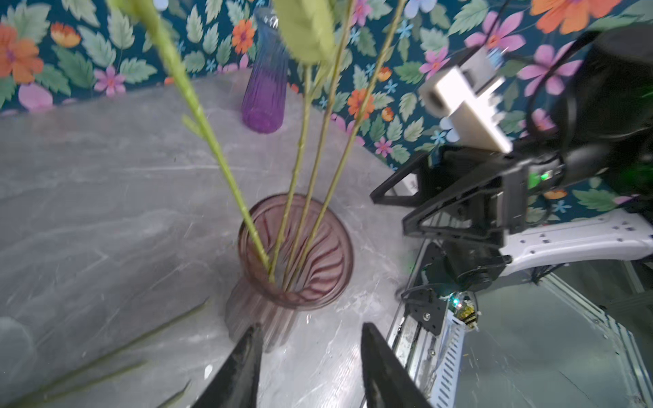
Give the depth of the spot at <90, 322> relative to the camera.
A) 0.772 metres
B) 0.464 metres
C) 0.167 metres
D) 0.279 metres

D)

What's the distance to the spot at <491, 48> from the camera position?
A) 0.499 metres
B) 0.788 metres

A)

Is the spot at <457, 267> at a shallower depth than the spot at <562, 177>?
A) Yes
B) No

B)

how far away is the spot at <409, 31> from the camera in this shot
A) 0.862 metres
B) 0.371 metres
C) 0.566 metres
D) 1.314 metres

C)

